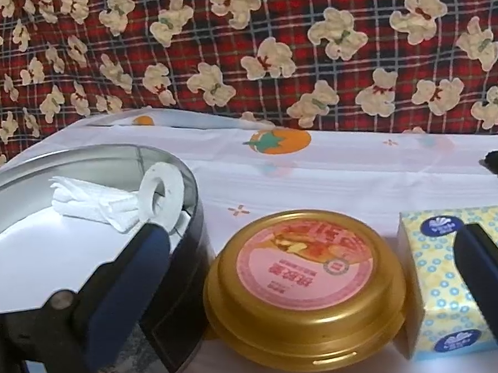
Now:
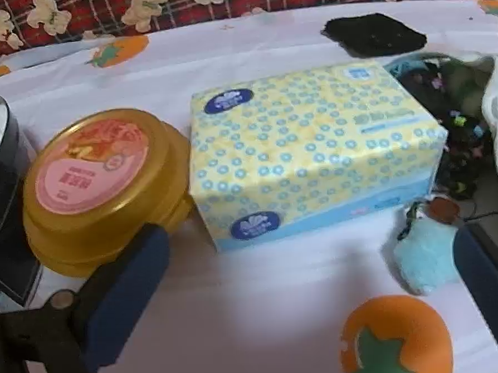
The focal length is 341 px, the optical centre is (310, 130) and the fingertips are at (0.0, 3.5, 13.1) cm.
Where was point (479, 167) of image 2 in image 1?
out of view
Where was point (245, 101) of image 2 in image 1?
[459, 229]
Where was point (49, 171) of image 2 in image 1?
[252, 256]
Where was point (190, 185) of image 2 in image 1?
[424, 301]
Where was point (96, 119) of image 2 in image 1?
[302, 216]
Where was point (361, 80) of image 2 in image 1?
out of view
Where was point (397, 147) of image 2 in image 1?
out of view
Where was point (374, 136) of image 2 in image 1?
out of view
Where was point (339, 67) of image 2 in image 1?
out of view
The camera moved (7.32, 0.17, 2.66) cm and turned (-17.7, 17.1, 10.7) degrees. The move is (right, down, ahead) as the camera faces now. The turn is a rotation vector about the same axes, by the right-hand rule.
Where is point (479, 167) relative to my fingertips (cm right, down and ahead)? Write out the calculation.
Same point in image 1: out of view, so can't triangulate
Depth ≈ 19.1 cm
Right of the camera ≈ 10.5 cm
Down from the camera ≈ 2.3 cm
Offset = (right, down, depth) − fingertips = (10.5, 2.3, 19.1) − (0.0, 3.5, 13.1) = (10.5, -1.2, 6.0) cm
Would the fingertips close on that exact spot? no
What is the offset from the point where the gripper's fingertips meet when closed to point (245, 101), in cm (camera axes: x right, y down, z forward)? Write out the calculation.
Same point in image 1: (459, 229)
Lens distortion: too large to triangulate
Depth ≈ 19.6 cm
Right of the camera = (x − centre x) × depth ÷ focal length = (245 − 310) × 19.6 ÷ 341 = -3.7 cm
Down from the camera = (y − centre y) × depth ÷ focal length = (101 − 130) × 19.6 ÷ 341 = -1.7 cm
Offset = (right, down, depth) − fingertips = (-3.7, -1.7, 19.6) − (0.0, 3.5, 13.1) = (-3.7, -5.2, 6.5) cm
Would the fingertips close on that exact spot? no
